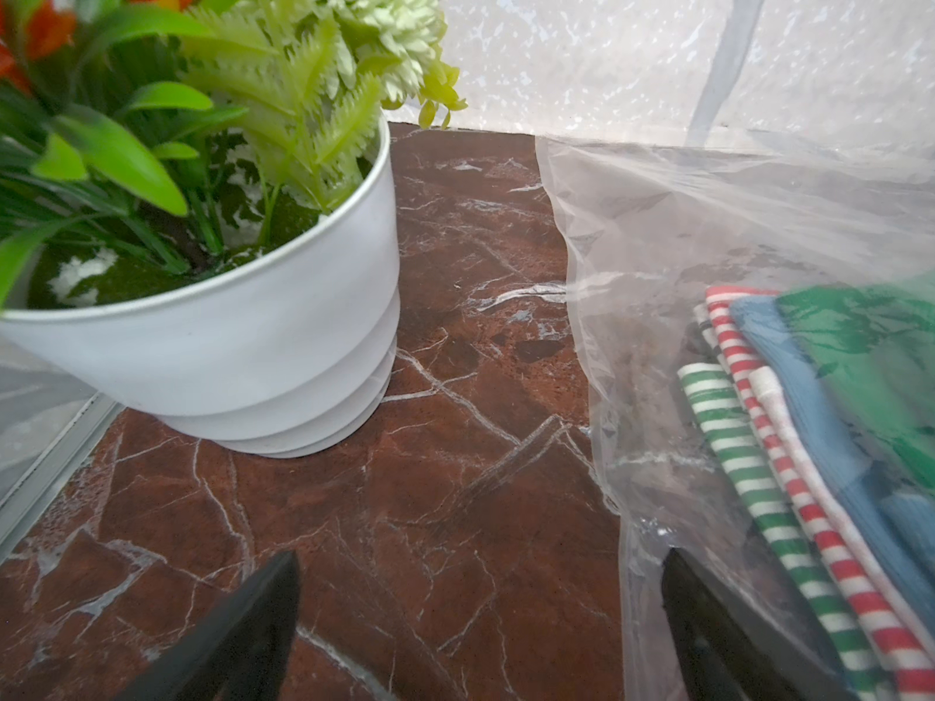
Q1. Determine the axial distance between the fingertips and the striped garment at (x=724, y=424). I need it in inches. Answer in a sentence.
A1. Moving straight along its axis, the tool tip reaches the level of the striped garment at (x=724, y=424) after 3 inches.

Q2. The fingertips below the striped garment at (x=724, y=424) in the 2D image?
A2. Yes.

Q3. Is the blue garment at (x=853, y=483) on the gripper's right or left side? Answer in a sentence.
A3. The lateral correction needed for the blue garment at (x=853, y=483) is to the right.

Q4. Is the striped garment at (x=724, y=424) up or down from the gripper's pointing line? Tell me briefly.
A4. Shift down.

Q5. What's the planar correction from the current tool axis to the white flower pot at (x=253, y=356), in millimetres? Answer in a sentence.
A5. It's 64 millimetres left and 36 millimetres up in the gripper's frame.

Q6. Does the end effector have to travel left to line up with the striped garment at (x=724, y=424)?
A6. no

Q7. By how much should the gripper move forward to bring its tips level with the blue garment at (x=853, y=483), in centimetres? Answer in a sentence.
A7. Depth-wise, along the approach, the blue garment at (x=853, y=483) lies in front of the fingers by 4 centimetres.

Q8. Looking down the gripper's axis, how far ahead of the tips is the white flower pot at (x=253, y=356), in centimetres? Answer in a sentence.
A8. Ignoring sideways offset, the white flower pot at (x=253, y=356) is ahead of the fingertips along the tool axis by 4 centimetres.

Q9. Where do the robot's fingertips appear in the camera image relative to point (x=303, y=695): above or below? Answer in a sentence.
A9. In the camera image, the robot's fingertips are above point (x=303, y=695).

